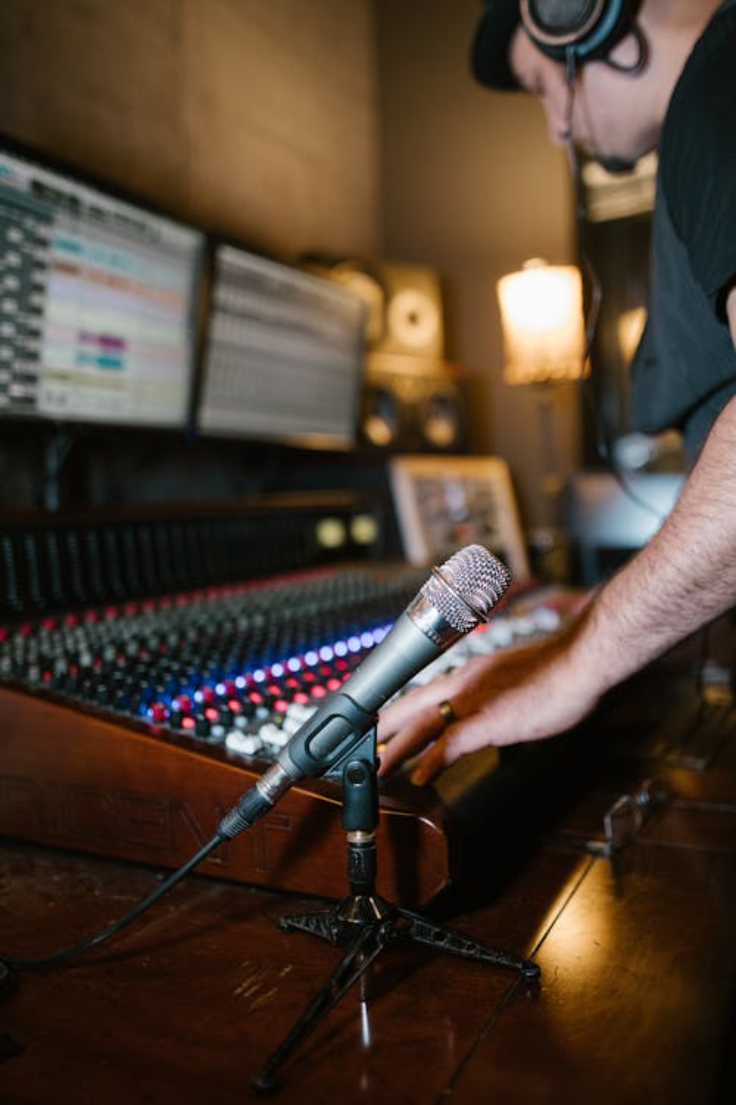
depth reading for the microphone stand = 27 in
the microphone vs pixel <84, 756> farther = pixel <84, 756>
closer to viewer pixel <508, 28> vs pixel <326, 853> = pixel <326, 853>
